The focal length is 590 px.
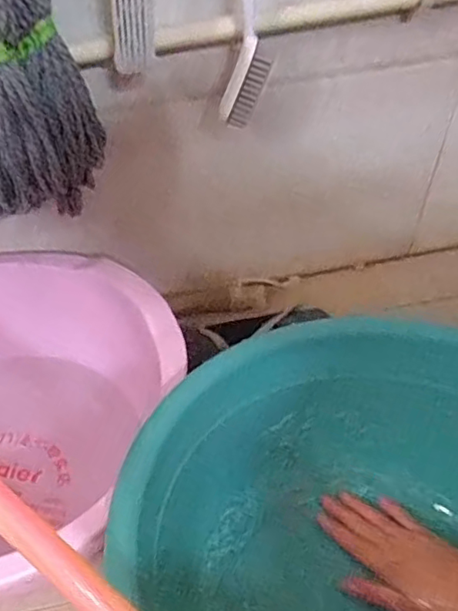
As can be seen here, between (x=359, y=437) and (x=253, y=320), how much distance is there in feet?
0.85

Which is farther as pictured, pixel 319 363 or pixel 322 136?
pixel 322 136

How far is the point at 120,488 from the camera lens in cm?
43.9

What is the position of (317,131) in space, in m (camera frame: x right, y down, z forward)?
(0.102, -0.206, 0.769)

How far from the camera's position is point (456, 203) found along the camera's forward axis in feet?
3.08

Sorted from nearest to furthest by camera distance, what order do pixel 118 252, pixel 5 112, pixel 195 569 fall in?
pixel 5 112 < pixel 195 569 < pixel 118 252

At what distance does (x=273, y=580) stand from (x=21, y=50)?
520mm

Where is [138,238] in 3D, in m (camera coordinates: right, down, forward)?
(-0.120, -0.083, 0.763)

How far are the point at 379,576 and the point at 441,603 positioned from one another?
6.2 cm

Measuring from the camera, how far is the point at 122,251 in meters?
0.76

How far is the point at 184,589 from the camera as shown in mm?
514

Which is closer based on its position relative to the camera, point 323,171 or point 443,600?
point 443,600

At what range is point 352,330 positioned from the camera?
1.812ft

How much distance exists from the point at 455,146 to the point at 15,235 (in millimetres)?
602

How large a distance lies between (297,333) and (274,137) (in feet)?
0.97

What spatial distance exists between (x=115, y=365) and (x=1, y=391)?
0.15m

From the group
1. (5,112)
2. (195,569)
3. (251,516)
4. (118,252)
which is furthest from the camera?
(118,252)

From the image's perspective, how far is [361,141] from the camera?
80.9 cm

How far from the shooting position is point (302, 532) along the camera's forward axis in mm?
589

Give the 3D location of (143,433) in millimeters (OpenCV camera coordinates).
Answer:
(-73, 109, 481)

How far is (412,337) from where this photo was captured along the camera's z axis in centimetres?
55.1

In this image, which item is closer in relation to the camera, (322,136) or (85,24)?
(85,24)

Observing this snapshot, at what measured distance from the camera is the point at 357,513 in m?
0.60
